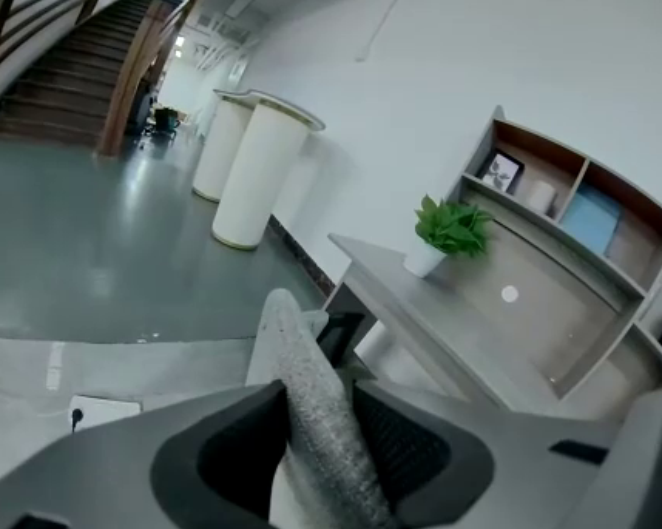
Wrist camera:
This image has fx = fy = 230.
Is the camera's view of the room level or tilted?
Tilted to one side
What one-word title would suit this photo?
Indoors
Work out how far the small green plant at (449, 227) is from the surface at (471, 386). [mm] A rough figure will do.
I get 414 mm.
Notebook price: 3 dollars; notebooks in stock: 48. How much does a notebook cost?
3 dollars
The surface at (383, 229) closer than the surface at (417, 241)? Write 1 for yes and 0 for no.
0
Looking at this photo, what's the depth of the surface at (497, 341)? [mm] A rough figure will do.
About 534 mm.
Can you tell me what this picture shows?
A tilted indoor view past a gripper shows a desk with shelves and a potted plant, two white cylinders by a wall, and a staircase in the background.
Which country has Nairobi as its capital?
Kenya
what depth is the small green plant at (449, 227) at
[mm] A rough figure will do.
Its depth is about 604 mm.
